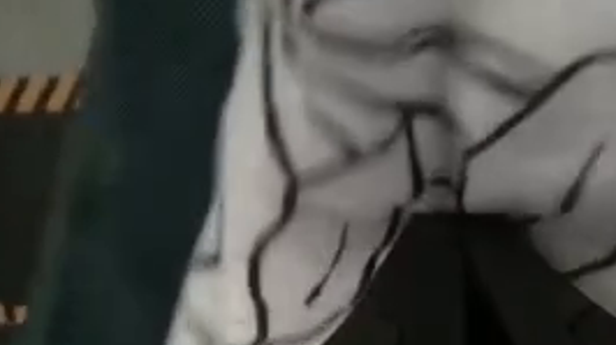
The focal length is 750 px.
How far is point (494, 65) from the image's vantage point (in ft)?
0.296

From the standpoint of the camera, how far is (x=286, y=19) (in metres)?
0.103

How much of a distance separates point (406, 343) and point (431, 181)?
3.6cm

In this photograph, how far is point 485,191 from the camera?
9.5 cm

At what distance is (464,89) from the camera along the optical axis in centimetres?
9.3

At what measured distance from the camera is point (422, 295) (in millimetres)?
76

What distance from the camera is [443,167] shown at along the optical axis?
9.8cm

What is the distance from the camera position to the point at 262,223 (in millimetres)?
115

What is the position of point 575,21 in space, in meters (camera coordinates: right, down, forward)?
(0.032, -0.018, 0.085)

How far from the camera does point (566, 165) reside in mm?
90

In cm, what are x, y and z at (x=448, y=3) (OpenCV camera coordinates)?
(1.8, -2.1, 9.1)

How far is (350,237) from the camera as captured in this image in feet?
0.356

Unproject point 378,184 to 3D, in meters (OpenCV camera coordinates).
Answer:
(0.010, 0.001, 0.104)
